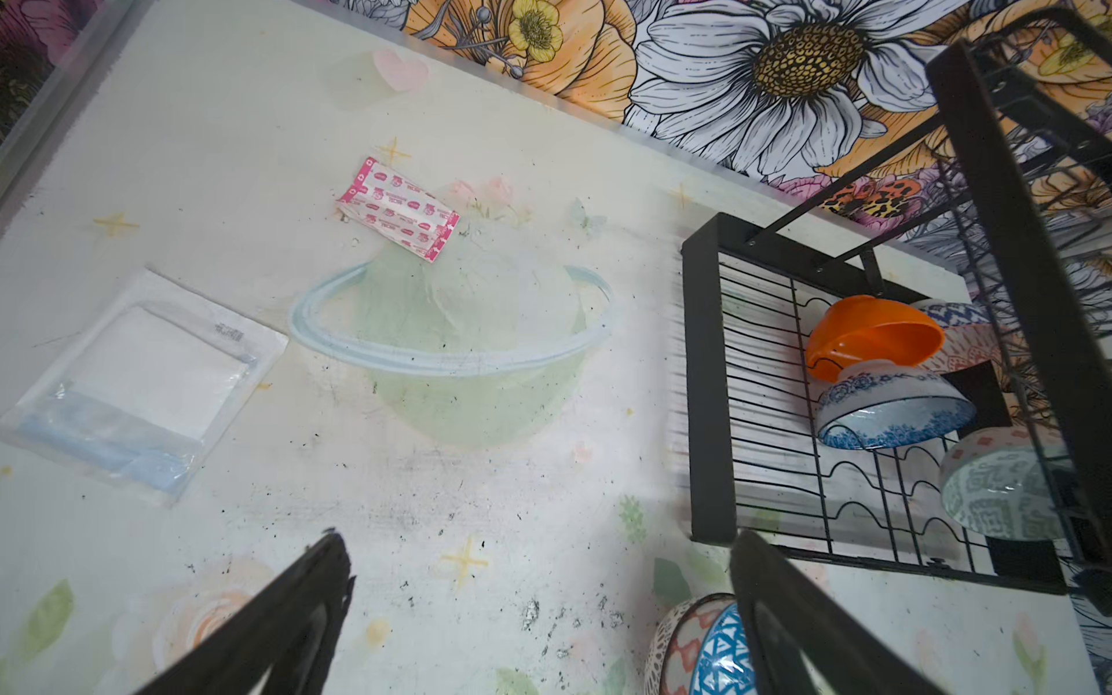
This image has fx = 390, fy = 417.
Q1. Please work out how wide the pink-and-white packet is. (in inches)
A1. 2.1

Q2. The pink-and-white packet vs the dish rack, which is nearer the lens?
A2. pink-and-white packet

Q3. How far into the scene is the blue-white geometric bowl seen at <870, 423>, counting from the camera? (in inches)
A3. 15.4

